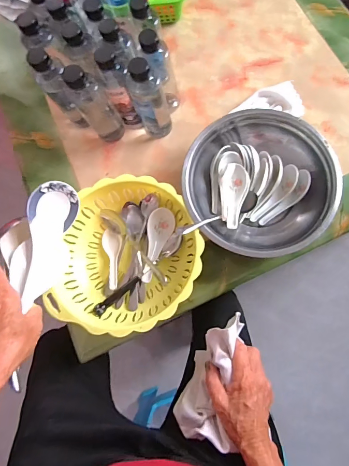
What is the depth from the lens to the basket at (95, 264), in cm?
53.5
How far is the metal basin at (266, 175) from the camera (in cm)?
56.3
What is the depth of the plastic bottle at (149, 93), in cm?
55.6
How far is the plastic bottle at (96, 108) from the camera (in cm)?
55.1
